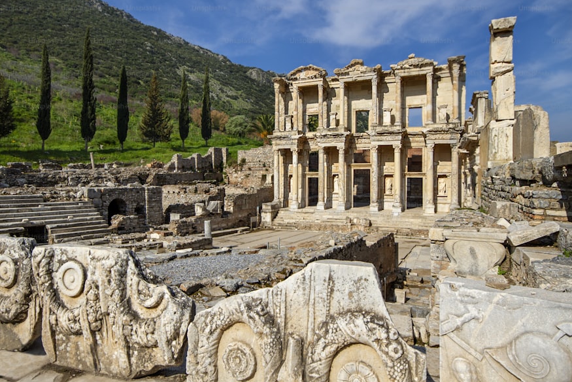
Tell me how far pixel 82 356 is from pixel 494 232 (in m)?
6.26

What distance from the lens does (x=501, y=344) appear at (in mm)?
2055

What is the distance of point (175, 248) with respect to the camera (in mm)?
12235

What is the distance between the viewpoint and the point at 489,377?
2.10m

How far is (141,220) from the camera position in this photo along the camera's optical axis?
19199 millimetres

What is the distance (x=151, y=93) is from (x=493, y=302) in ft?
138

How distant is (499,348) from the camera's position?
206 cm

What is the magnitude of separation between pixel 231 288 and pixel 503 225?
220 inches

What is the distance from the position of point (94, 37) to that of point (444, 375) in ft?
289

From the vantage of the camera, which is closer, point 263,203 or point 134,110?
point 263,203

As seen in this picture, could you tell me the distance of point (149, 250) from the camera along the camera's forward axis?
12.4 m

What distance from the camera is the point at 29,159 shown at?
27.2 m

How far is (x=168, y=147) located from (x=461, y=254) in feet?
126

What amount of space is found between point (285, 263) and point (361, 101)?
20472 millimetres

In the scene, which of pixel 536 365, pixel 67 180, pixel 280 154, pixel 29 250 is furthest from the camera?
pixel 280 154

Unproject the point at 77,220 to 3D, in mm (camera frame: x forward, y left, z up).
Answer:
(15435, 9181, -1300)

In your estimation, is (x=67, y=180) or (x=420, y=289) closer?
(x=420, y=289)

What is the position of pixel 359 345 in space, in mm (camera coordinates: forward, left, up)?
(2415, -488, -1026)

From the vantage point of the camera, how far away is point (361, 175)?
36.0 meters

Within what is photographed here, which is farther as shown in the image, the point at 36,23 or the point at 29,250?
the point at 36,23

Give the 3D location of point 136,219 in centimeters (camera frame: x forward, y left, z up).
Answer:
(1788, 760, -143)

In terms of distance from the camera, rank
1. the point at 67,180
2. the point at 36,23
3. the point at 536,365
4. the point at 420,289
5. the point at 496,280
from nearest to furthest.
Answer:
1. the point at 536,365
2. the point at 496,280
3. the point at 420,289
4. the point at 67,180
5. the point at 36,23

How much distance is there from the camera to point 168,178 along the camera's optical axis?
92.8 feet
